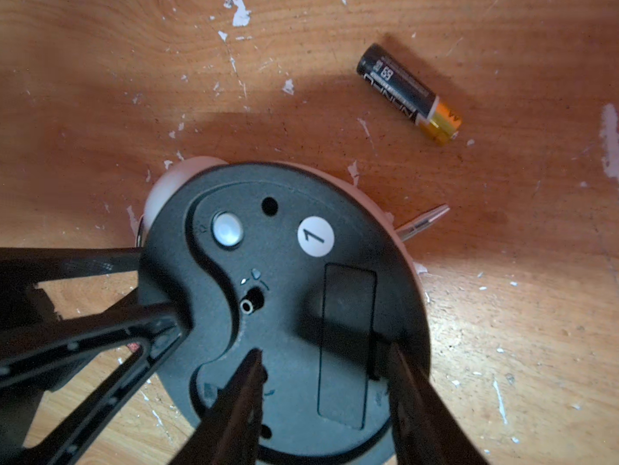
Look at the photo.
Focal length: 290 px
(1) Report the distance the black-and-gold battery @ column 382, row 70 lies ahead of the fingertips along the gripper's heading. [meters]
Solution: 0.068
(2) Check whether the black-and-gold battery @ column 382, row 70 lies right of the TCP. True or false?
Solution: True.
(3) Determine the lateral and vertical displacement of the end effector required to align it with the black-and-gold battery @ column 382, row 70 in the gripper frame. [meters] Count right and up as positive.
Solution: (0.021, 0.077)
